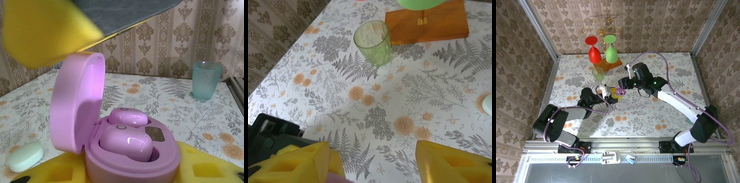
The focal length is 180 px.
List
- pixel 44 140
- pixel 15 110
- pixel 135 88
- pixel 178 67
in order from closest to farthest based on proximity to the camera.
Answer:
pixel 44 140
pixel 15 110
pixel 135 88
pixel 178 67

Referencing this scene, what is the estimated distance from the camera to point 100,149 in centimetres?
6.7

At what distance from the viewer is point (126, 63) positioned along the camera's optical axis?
2.494 ft

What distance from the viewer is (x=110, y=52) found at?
29.90 inches

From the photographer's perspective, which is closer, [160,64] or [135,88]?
[135,88]

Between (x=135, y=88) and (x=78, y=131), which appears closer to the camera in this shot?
(x=78, y=131)

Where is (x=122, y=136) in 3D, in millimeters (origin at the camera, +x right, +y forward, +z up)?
(0, 68, -17)

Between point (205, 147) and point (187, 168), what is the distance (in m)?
0.34

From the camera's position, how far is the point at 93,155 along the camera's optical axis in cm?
6.5

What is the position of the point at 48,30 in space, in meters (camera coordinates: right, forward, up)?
(-0.025, 0.061, 0.021)

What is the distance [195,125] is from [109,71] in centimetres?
48.0

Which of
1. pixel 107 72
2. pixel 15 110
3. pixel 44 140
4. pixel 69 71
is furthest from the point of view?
pixel 107 72

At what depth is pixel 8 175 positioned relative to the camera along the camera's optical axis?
31.8cm

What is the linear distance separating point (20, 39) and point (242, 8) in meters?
0.69

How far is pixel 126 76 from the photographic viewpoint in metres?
0.70

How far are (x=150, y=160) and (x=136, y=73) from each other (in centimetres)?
70.4

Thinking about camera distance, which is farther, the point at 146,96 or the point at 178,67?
the point at 178,67

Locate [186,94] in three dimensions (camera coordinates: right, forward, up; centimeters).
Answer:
(20.1, 55.1, -0.8)

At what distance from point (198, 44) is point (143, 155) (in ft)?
2.17

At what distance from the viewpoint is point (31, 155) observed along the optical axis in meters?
0.33

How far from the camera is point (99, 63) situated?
3.76 inches

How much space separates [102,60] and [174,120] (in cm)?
37.9

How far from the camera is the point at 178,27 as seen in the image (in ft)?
2.08
